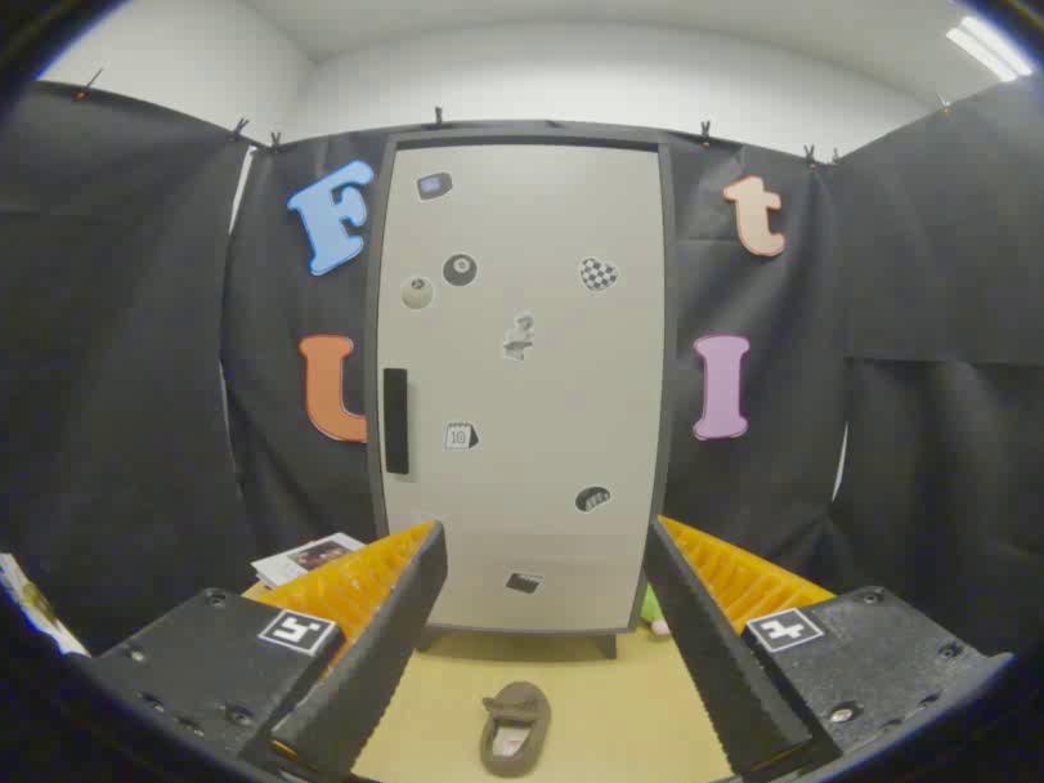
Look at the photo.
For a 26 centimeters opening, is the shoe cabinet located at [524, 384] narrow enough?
No

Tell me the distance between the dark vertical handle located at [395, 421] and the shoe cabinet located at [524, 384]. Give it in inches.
6.8 inches

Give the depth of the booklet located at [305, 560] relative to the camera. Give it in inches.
27.4 inches

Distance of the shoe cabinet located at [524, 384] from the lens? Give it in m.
0.504 meters

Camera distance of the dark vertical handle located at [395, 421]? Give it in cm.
50.9 centimeters

